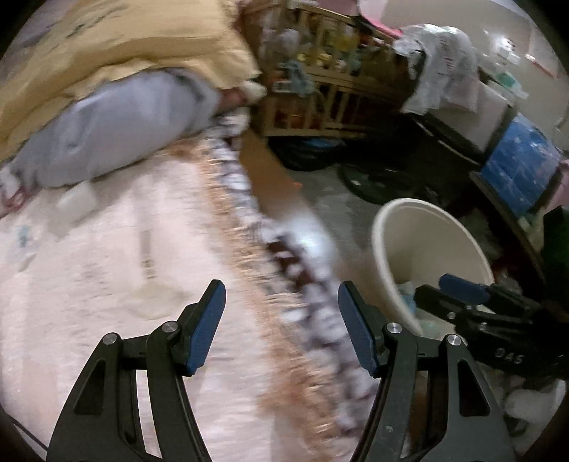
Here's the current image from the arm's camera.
Tell me the distance from the viewpoint to point 209,93. Use cm. Tell me briefly.
=> Depth: 25.3 centimetres.
For my depth test, please say which of point 180,189 and point 453,246 is the farther object. Tell me briefly.
=> Point 453,246 is farther.
Camera distance of point 413,160? Use cm. Tell me briefly.
=> Close to 109.1 centimetres.
